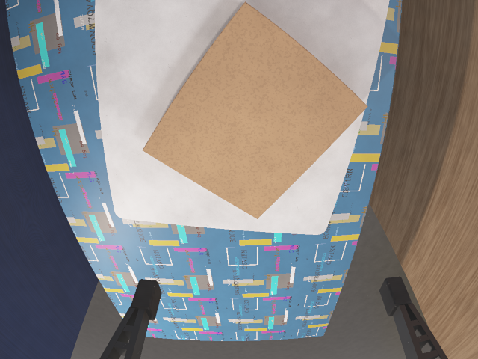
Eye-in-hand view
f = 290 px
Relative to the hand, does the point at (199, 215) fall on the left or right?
left
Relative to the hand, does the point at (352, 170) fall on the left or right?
right
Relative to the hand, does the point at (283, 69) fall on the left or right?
right
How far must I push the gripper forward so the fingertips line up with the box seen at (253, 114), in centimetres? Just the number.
21.7
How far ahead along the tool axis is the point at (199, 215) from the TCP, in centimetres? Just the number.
26.4
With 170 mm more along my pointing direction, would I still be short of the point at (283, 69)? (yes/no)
Yes.
